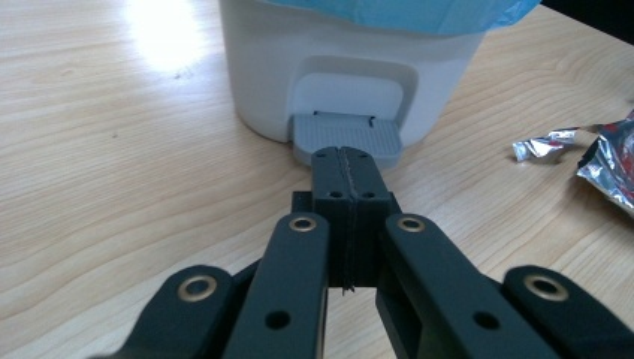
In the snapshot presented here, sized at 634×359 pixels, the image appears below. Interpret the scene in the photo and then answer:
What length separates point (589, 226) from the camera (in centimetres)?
21.6

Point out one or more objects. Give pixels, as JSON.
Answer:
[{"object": "blue bag liner", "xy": [411, 12]}]

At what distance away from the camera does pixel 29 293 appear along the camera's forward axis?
14.9 centimetres

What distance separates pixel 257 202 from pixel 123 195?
0.079 m

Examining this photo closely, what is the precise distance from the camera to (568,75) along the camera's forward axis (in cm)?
35.8

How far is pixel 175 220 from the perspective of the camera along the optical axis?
0.601 feet

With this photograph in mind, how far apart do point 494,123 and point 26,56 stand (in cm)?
39.9

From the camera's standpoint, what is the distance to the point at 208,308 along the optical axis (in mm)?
55

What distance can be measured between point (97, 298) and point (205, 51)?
0.760 feet

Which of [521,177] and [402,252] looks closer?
[402,252]

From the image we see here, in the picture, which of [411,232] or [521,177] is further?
[521,177]

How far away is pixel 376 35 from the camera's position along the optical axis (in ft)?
0.529

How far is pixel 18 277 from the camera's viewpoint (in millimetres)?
154

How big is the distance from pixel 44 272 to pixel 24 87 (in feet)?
0.547

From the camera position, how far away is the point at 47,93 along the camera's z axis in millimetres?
240

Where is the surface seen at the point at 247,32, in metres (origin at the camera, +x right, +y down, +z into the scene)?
(-0.037, -0.079, 0.173)

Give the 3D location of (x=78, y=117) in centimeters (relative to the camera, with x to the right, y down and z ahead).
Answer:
(-16.8, -4.4, 22.7)
